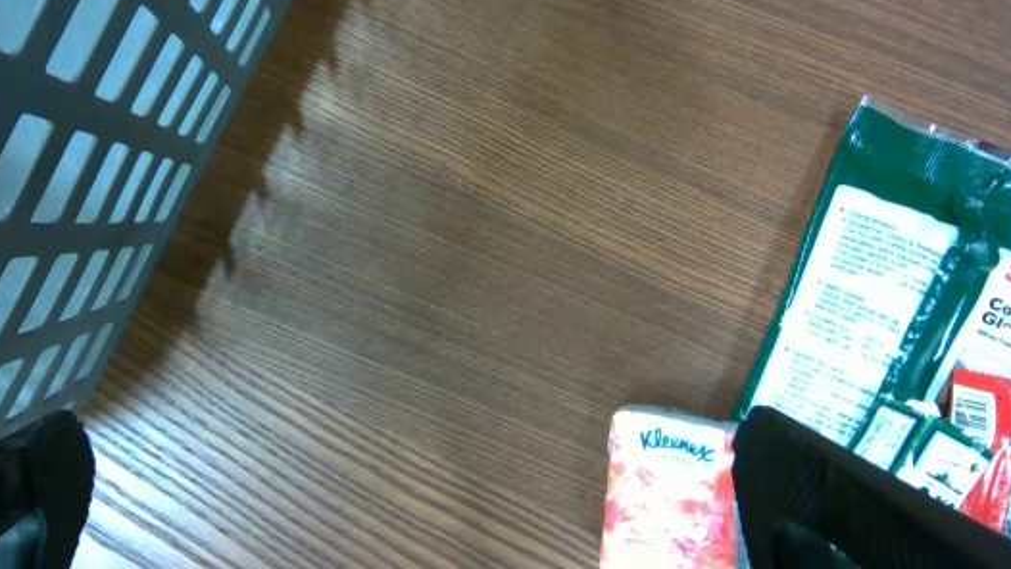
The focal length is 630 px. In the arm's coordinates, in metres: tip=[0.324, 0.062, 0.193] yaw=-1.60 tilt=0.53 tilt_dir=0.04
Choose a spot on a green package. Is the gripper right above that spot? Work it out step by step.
Green package: at (896, 250)
Going straight down, the gripper lands at: (435, 327)
Gap right in the image ~ 0.208 m
Gap up in the image ~ 0.038 m
Image right, in the arm's axes = (cos(yaw), sin(yaw)) = (cos(-1.60), sin(-1.60)) = (-0.029, -1.000)
Image up, in the arm's axes = (-sin(yaw), cos(yaw)) = (1.000, -0.029)
Move = gap right * image right + gap up * image up = 0.208 * (-0.029, -1.000) + 0.038 * (1.000, -0.029) = (0.032, -0.209) m
Target = tip + move = (0.324, 0.062) + (0.032, -0.209) = (0.356, -0.147) m
Length of the move = sqrt(0.032**2 + (-0.209)**2) = 0.211 m
Lined up (within 0.02 m)? 0.211 >= 0.02, so no
